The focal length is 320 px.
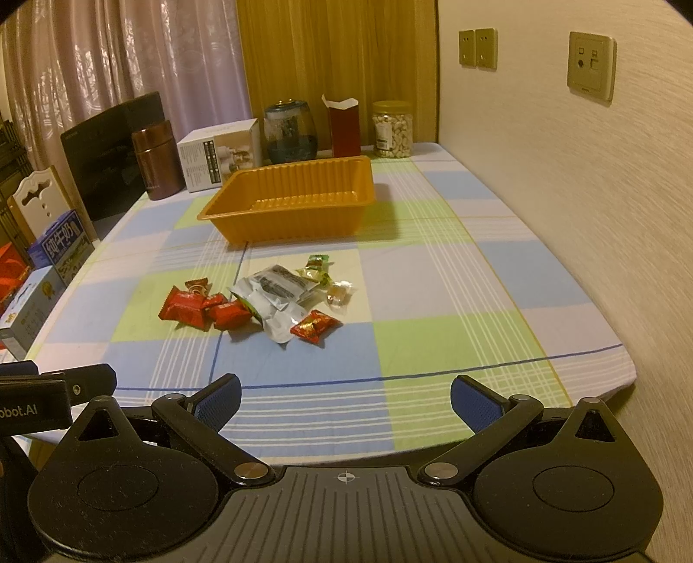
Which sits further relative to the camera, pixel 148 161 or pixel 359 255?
pixel 148 161

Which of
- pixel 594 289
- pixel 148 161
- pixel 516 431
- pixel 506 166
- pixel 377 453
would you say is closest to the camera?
pixel 516 431

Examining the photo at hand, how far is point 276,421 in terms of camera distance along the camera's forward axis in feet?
0.885

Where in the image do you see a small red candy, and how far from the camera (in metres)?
(315,325), 0.333 metres

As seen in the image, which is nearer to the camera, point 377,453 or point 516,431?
point 516,431

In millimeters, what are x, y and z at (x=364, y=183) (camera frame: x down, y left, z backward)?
(-191, -31, -513)

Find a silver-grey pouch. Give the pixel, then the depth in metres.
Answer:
(273, 294), 0.361 metres

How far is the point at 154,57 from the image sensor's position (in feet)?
3.666

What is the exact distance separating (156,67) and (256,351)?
1.763m

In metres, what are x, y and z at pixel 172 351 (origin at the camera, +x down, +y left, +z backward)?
(0.060, 0.203, -0.340)

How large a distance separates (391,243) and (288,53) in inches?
23.51

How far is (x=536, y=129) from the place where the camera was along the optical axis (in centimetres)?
39.1

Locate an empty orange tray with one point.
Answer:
[216,212]

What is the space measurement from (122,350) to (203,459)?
0.380 m

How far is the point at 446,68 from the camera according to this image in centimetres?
64.2

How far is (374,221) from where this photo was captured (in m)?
0.512

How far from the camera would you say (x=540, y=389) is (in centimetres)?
26.2

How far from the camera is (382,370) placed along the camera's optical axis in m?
0.303

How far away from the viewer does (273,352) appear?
1.080 ft

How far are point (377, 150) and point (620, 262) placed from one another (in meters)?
0.618
